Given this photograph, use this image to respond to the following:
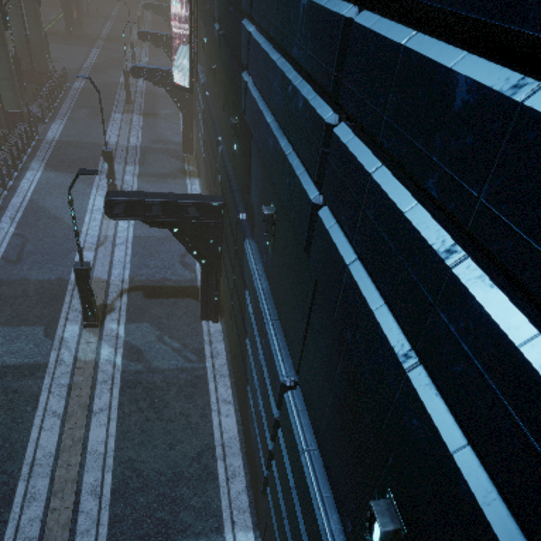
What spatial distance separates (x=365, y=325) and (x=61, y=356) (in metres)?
13.9

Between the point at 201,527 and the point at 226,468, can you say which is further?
the point at 226,468

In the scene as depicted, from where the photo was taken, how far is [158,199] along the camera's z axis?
14.7 meters

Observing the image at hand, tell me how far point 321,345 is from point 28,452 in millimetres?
10306

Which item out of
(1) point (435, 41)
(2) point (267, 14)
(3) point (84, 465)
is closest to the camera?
(1) point (435, 41)

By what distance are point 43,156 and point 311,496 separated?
95.0 ft

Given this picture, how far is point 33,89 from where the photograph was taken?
40056 millimetres

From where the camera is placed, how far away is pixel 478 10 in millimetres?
2686

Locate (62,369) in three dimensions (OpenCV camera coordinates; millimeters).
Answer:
(-6708, 3306, 14846)

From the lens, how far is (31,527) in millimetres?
10405

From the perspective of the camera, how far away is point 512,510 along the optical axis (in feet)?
7.43

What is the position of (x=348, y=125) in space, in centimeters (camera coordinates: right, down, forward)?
(82, -145, 490)

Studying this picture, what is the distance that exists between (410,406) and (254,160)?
8475 millimetres

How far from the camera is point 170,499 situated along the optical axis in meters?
11.3

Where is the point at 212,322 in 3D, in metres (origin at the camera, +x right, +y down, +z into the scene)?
(-2.20, 2.13, 17.61)

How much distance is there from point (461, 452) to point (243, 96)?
9825mm

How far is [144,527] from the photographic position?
10.6 m

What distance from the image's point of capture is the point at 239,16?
11.6m

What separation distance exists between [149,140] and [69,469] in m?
26.3

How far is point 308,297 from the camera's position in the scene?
6576mm

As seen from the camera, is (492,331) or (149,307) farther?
(149,307)

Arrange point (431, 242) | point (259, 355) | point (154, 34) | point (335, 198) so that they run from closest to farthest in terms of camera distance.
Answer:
point (431, 242)
point (335, 198)
point (259, 355)
point (154, 34)

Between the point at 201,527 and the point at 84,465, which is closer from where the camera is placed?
the point at 201,527
